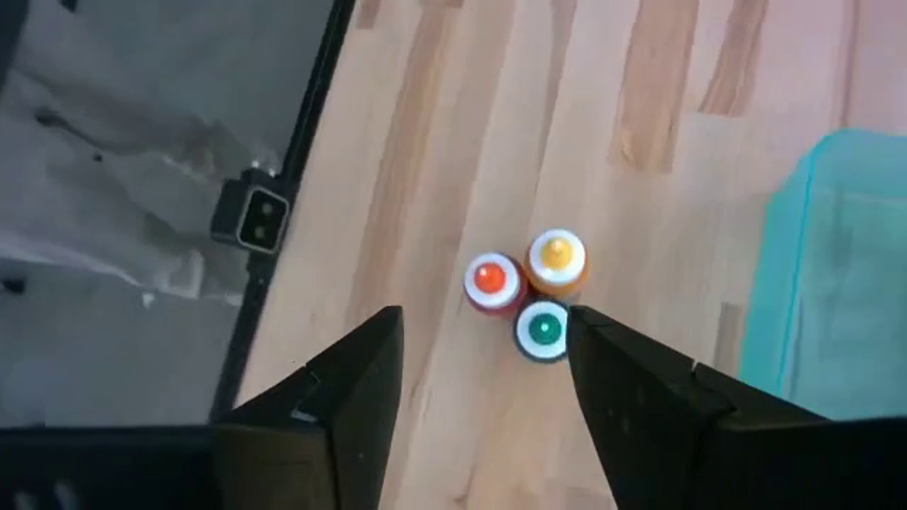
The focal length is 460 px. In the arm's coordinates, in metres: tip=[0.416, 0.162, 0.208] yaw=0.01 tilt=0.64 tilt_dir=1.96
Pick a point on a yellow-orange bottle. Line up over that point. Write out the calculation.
Yellow-orange bottle: pixel (556, 254)
Where the gripper would land: (538, 345)
Gap right in the picture ≈ 0.010 m
Gap up in the picture ≈ 0.043 m
Picture right, in the arm's axes = (cos(yaw), sin(yaw)) = (cos(0.01), sin(0.01)) = (1.000, 0.010)
Picture up, in the arm's axes = (-sin(yaw), cos(yaw)) = (-0.010, 1.000)
Move = gap right · picture right + gap up · picture up = 0.010 · (1.000, 0.010) + 0.043 · (-0.010, 1.000) = (0.010, 0.043) m
New position = tip + move = (0.416, 0.162) + (0.010, 0.043) = (0.426, 0.205) m
Distance to move = √(0.010² + 0.043²) = 0.044 m
Lined up to begin with (within 0.02 m)? 0.044 ≥ 0.02, so no
